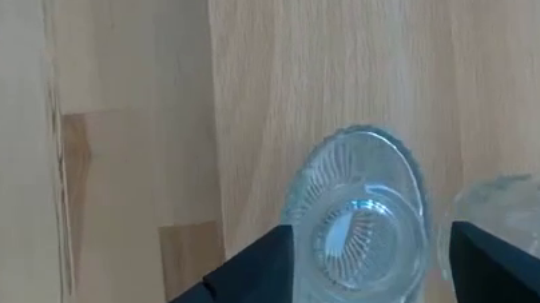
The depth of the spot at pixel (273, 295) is 82 mm.
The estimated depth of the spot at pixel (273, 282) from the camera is 81 mm.
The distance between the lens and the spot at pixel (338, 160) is 182 mm.
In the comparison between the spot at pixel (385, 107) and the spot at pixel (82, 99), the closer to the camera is the spot at pixel (385, 107).
